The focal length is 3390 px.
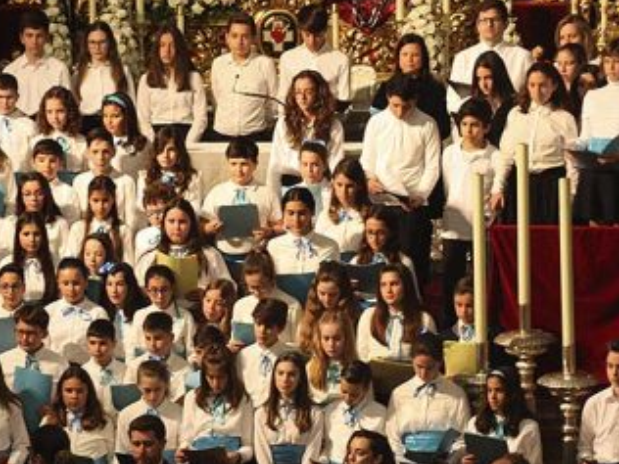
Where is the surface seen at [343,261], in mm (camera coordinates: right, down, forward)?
(169, 145, 16780)

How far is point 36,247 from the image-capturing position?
1654 centimetres

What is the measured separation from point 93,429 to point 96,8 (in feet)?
19.5

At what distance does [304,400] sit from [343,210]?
202cm

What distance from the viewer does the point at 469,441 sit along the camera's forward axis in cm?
1464

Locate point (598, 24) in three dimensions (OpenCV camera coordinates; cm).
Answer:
(182, -131, 2149)

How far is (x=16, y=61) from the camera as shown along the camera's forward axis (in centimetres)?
1941

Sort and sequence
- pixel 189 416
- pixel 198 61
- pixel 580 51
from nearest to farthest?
pixel 189 416 < pixel 580 51 < pixel 198 61

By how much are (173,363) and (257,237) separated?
1.54 metres

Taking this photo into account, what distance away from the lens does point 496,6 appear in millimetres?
18693

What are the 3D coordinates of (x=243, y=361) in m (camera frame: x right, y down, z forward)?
(-0.30, 0.60, 15.73)

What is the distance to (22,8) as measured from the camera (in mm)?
21958

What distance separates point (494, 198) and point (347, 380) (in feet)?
6.98

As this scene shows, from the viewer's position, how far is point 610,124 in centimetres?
1702

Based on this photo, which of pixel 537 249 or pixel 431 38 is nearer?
pixel 537 249

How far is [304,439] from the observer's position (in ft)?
49.1

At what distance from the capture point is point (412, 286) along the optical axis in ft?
51.8

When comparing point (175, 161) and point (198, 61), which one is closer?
point (175, 161)

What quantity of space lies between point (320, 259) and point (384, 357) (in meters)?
1.03

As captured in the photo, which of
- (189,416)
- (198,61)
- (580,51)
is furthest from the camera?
(198,61)

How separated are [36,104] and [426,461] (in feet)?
16.5

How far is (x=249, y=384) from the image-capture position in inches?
616
